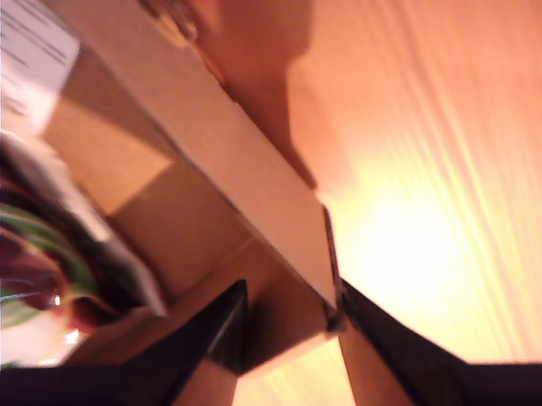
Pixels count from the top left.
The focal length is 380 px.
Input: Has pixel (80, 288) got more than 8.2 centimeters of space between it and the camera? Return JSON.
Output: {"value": true}
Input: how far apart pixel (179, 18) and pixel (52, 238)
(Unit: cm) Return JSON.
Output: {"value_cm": 9.5}
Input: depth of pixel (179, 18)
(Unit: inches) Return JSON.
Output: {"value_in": 5.0}
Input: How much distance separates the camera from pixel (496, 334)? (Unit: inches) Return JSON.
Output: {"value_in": 7.9}
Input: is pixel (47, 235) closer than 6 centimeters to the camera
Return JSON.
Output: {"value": false}
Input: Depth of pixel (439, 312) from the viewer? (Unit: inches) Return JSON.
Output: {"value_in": 7.6}
